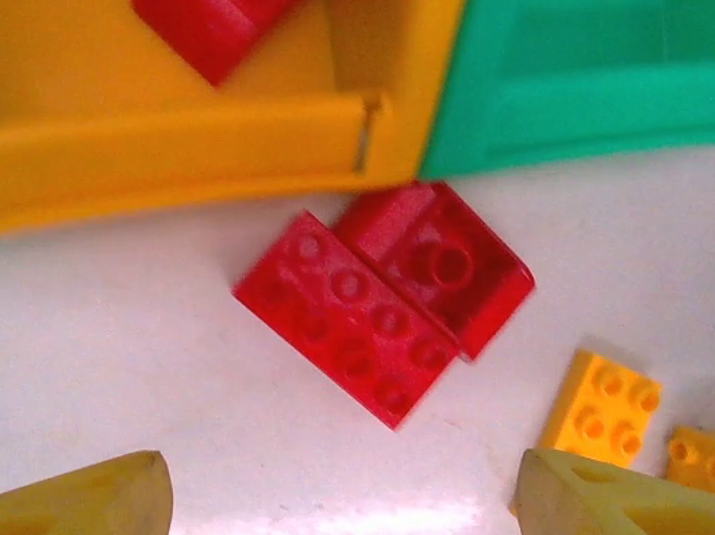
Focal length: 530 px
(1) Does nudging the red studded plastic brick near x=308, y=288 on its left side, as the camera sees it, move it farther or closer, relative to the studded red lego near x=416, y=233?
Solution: closer
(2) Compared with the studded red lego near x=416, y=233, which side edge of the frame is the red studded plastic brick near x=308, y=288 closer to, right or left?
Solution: left
